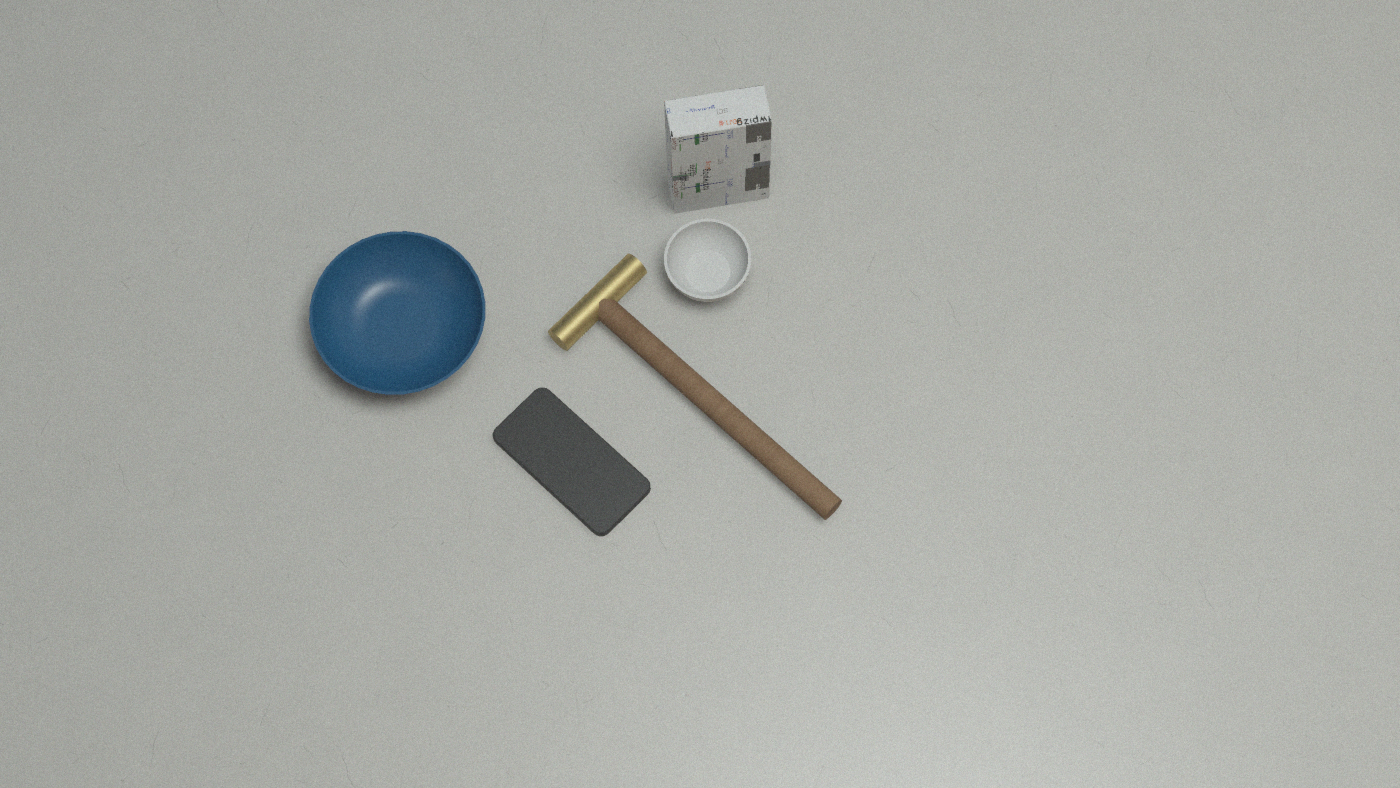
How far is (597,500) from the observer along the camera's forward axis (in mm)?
2623

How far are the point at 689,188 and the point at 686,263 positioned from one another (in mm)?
76

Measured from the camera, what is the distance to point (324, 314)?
2673mm

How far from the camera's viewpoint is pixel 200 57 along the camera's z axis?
279.9 centimetres

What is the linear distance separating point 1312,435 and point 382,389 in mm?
882

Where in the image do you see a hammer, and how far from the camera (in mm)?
[685, 379], 2647 mm

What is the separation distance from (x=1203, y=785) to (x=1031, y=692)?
0.175m

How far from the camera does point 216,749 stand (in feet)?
8.369

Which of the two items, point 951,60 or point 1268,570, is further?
point 951,60

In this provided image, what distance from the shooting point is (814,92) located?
278.0cm

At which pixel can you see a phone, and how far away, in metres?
(571,461), 2.637 metres

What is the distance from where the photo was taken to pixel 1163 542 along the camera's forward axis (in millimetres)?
2613

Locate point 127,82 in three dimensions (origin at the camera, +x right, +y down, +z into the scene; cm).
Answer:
(-57.2, -31.1, 279.0)

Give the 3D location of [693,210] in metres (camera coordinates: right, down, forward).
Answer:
(-0.006, -0.180, 2.735)

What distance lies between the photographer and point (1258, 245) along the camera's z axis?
2.718 m

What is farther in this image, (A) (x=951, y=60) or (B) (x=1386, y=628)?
(A) (x=951, y=60)

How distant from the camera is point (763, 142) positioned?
2618mm

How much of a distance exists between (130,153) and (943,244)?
80.7cm
